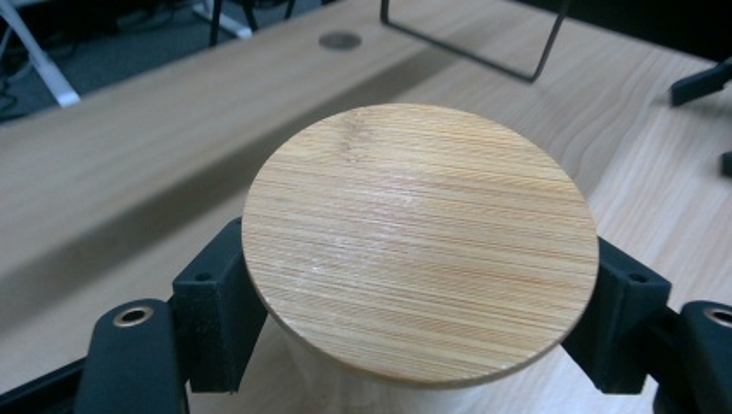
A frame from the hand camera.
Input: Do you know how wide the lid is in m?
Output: 0.071 m
